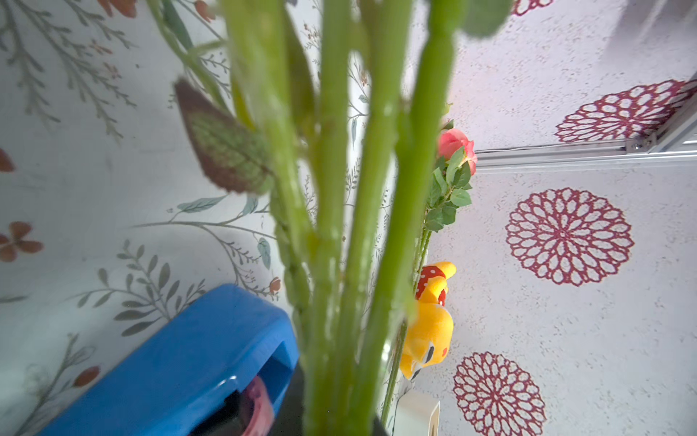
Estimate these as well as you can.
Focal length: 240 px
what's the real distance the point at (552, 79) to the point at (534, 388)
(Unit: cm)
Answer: 57.3 cm.
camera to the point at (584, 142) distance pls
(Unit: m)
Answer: 0.540 m.
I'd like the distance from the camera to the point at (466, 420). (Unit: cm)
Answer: 55.9 cm.
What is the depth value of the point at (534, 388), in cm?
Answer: 51.8 cm.
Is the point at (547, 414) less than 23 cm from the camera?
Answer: No.
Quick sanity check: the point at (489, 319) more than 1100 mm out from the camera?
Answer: No.
